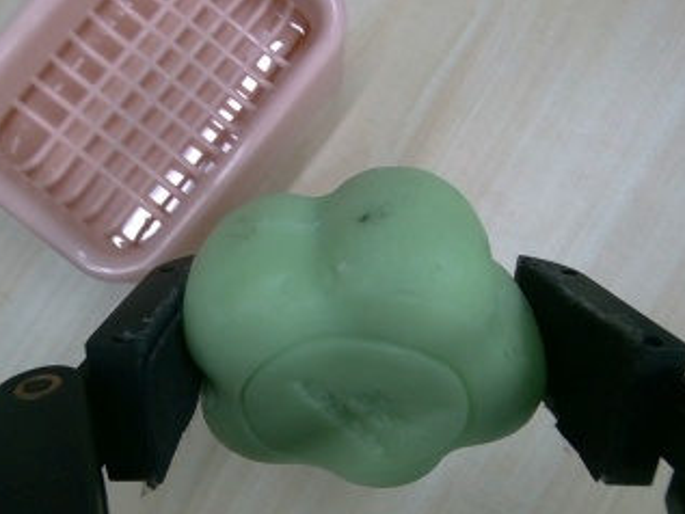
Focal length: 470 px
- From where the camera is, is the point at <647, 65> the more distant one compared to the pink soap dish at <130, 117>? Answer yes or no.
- Yes
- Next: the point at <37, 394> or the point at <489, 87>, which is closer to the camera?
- The point at <37, 394>
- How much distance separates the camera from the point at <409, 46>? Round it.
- 19 centimetres
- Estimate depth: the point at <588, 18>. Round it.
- 19 centimetres
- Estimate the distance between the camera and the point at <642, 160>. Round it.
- 19 centimetres
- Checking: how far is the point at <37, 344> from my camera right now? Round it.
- 17 centimetres
